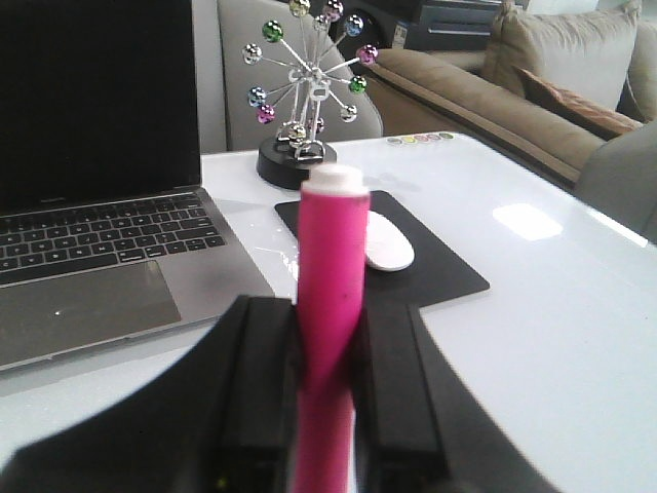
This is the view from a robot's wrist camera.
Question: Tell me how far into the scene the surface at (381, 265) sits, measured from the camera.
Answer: approx. 501 mm

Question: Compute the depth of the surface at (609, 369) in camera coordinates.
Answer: approx. 451 mm

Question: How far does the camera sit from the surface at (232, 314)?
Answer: approx. 104 mm

